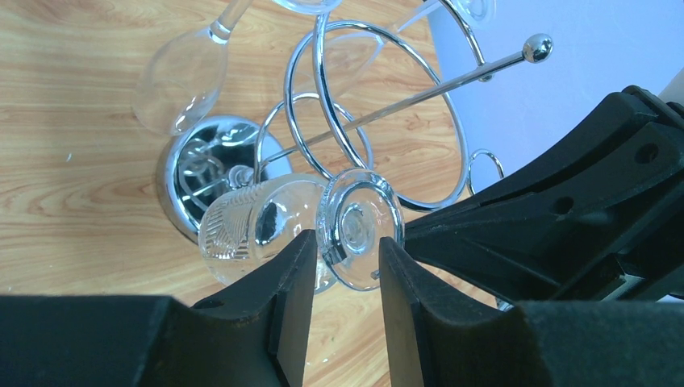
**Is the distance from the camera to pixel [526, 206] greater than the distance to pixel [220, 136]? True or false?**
false

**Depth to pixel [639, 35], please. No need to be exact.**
Pixel [639, 35] sits about 58 cm away.

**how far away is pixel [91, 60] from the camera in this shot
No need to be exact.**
30 cm, roughly.

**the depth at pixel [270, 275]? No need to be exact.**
The camera is 9 cm from pixel [270, 275].

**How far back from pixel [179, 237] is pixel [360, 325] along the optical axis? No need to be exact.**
Estimated 14 cm.

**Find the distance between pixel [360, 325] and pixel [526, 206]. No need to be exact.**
37 cm

